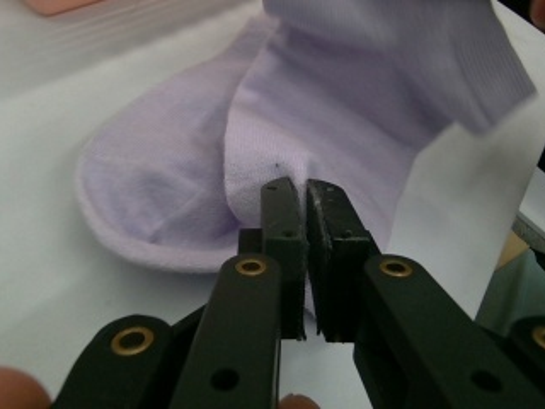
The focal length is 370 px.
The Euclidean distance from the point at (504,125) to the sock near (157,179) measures 0.217 m.
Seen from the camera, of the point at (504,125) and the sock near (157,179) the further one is the point at (504,125).
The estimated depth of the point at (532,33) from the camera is 0.314 m.
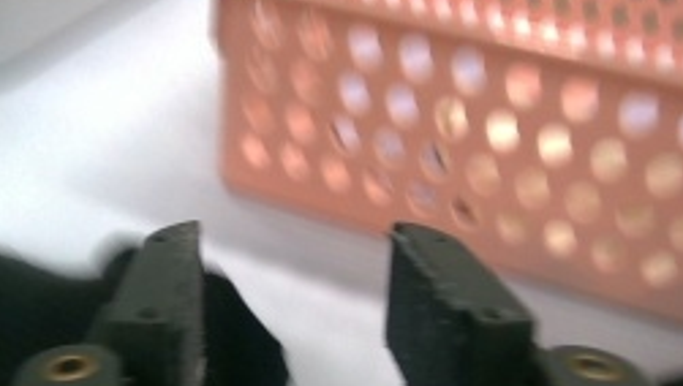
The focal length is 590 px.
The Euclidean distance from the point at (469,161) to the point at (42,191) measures 0.149 m.
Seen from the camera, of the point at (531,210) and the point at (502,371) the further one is the point at (531,210).
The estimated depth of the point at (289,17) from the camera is 0.177 m.
